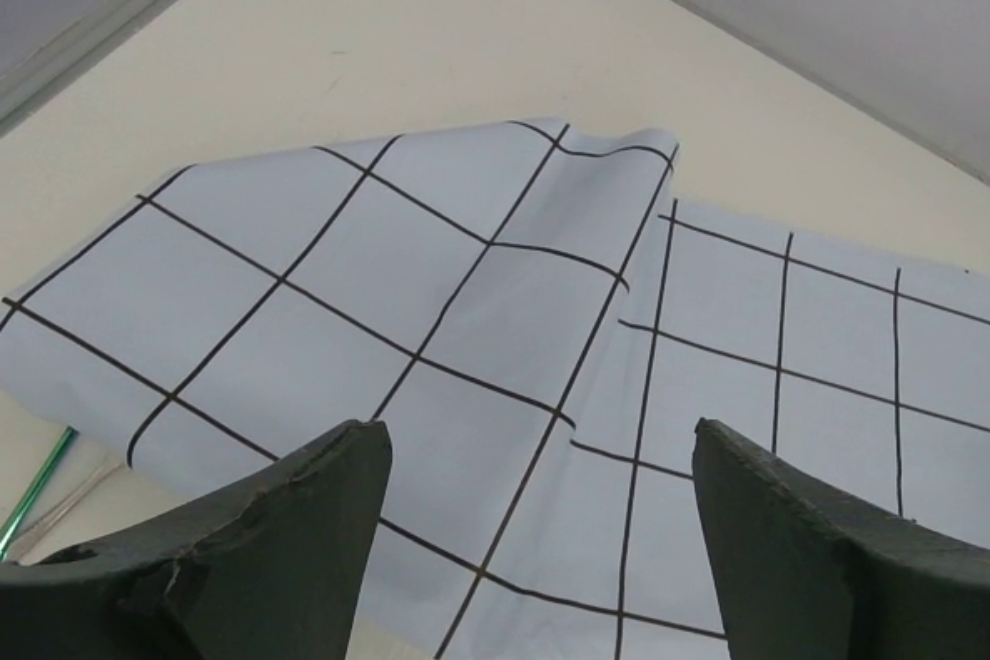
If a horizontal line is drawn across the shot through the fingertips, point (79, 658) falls below it.
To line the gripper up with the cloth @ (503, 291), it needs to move 2.1 cm left.
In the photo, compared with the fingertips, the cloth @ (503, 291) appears higher.
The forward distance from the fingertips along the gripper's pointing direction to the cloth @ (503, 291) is 19.3 cm.
